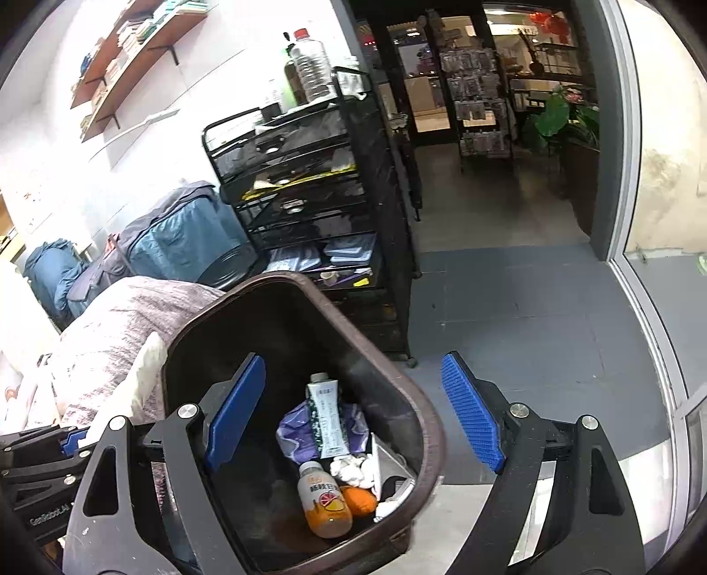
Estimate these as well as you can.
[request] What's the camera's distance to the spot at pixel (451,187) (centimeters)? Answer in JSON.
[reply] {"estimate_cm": 196.5}
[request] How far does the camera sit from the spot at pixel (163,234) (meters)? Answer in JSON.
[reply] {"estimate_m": 0.795}
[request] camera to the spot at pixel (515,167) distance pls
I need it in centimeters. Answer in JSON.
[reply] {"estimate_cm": 201.8}
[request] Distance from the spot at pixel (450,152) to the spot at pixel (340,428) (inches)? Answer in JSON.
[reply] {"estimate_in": 123.2}
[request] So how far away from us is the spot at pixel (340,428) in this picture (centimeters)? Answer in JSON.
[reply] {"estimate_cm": 36.6}
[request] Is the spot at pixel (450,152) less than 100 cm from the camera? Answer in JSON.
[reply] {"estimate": false}
